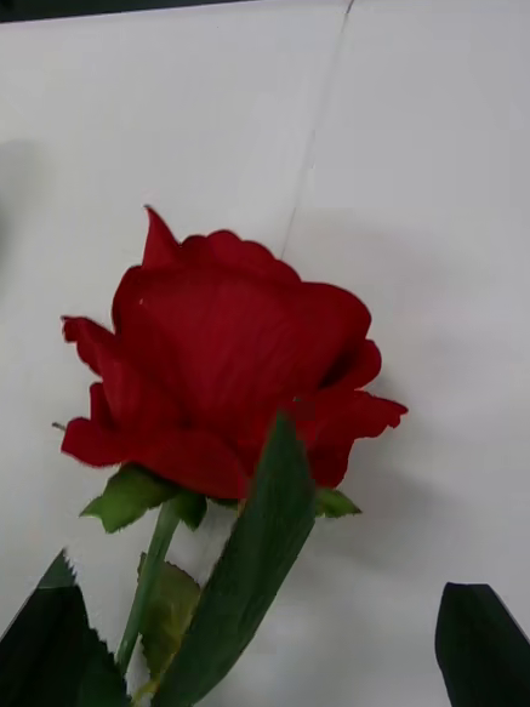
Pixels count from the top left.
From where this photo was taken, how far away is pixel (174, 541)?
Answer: 15.5 cm
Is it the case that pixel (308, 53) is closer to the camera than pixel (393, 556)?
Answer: No
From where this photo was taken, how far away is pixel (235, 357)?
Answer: 10.2 cm
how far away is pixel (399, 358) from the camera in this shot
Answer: 15.5 cm
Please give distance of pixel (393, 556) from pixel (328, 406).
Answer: 6.0 cm
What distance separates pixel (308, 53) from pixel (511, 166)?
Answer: 9.8 cm
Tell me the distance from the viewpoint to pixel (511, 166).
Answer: 16.6 cm
